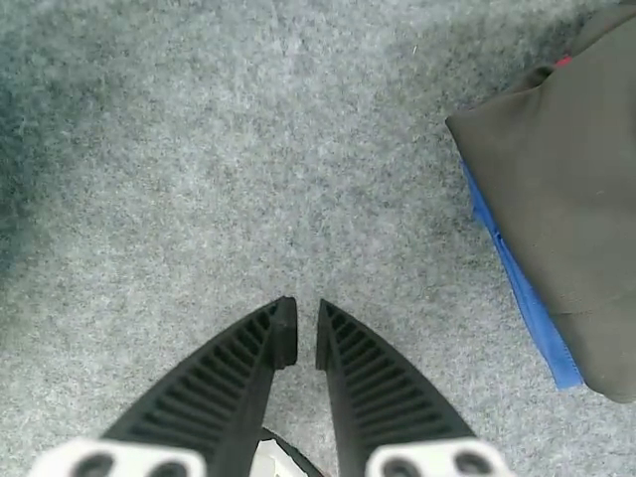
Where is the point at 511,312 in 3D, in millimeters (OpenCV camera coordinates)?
(108, 43, 265)

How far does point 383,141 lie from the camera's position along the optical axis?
0.239 m

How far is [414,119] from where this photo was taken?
23.7cm

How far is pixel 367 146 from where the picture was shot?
23.9 centimetres

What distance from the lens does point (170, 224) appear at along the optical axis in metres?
0.245

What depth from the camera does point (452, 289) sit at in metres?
0.260

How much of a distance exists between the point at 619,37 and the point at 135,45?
21.9 centimetres

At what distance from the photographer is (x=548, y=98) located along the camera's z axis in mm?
189

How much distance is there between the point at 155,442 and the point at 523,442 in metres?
0.275

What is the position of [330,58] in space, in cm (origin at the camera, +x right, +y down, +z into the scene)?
(0.1, -9.1, 22.7)

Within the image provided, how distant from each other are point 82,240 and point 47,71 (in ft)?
0.288

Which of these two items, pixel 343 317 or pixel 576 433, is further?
pixel 576 433

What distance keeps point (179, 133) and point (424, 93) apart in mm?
129

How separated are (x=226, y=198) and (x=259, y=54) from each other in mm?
76

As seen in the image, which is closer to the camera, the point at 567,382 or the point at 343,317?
the point at 343,317

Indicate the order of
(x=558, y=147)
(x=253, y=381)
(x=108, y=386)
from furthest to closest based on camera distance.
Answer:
1. (x=108, y=386)
2. (x=558, y=147)
3. (x=253, y=381)

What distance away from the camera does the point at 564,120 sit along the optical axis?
187 millimetres

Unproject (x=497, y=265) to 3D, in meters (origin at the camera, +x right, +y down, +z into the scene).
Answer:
(0.097, 0.015, 0.258)

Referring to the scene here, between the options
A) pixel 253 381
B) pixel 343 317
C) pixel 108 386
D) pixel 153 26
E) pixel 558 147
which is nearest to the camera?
pixel 253 381

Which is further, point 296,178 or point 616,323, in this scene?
point 296,178

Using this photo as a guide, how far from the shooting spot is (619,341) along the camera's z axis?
0.647ft

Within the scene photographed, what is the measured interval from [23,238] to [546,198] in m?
0.264

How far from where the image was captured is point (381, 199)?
246mm
